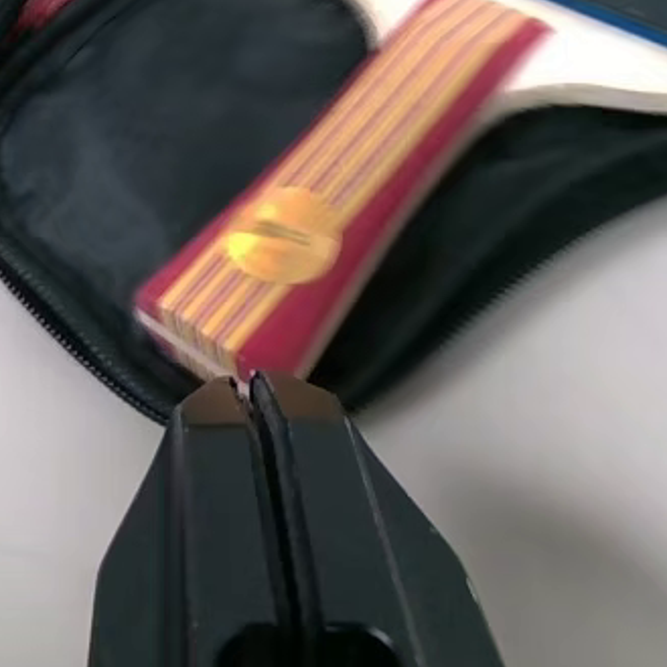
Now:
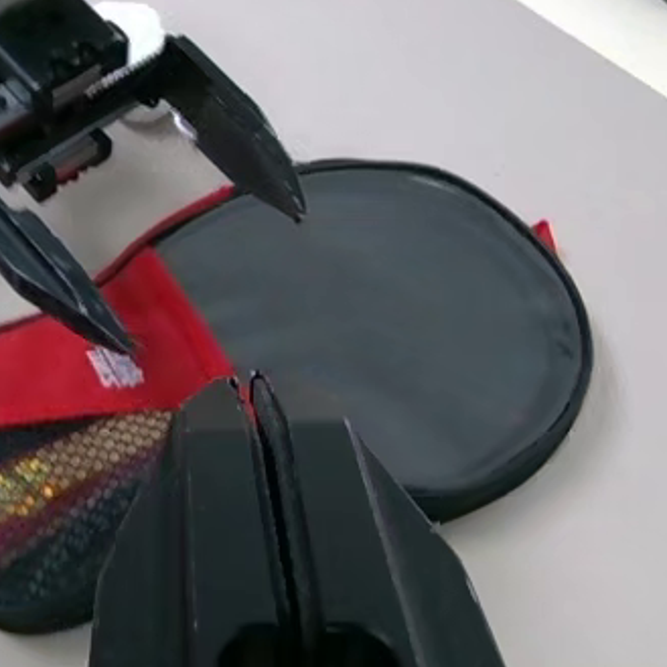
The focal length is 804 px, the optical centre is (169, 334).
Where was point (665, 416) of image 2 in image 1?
out of view
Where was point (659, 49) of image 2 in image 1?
out of view
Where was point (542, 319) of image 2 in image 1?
out of view
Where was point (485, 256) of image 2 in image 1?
out of view
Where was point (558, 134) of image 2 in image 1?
out of view
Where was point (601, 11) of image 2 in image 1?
out of view
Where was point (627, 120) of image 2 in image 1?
out of view
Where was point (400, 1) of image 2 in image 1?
out of view
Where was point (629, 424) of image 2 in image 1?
out of view
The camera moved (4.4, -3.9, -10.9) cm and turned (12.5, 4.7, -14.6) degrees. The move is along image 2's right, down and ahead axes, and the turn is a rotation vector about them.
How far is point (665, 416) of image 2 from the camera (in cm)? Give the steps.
In image 1: out of view, so can't triangulate
Depth by eye ≈ 31.9 cm
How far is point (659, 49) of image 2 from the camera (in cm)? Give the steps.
In image 1: out of view, so can't triangulate
Depth by eye ≈ 48.9 cm
